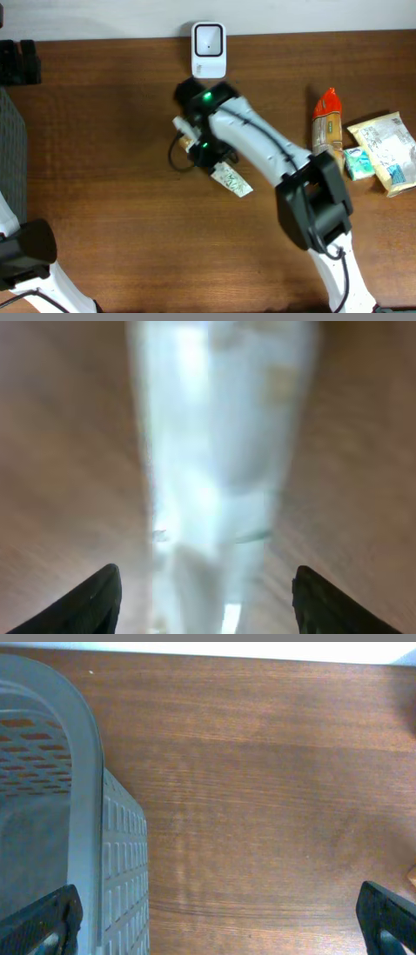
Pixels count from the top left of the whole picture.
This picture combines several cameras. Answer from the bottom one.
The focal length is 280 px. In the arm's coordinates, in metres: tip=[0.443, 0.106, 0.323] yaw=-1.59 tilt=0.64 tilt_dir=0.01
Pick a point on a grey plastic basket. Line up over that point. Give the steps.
Grey plastic basket: pixel (30, 773)
Going straight down, the gripper lands at: (225, 863)
Gap right in the image ≈ -0.236 m
Gap up in the image ≈ 0.107 m
Image right, in the arm's axes = (cos(yaw), sin(yaw)) = (cos(-1.59), sin(-1.59)) = (-0.019, -1.000)
Image up, in the arm's axes = (-sin(yaw), cos(yaw)) = (1.000, -0.019)
Move = gap right * image right + gap up * image up = -0.236 * (-0.019, -1.000) + 0.107 * (1.000, -0.019) = (0.111, 0.234) m
Goal = tip + move = (0.443, 0.106) + (0.111, 0.234) = (0.554, 0.340) m
Distance to move = sqrt(0.111^2 + 0.234^2) = 0.259 m
Already lined up (within 0.02 m)? 0.259 >= 0.02, so no
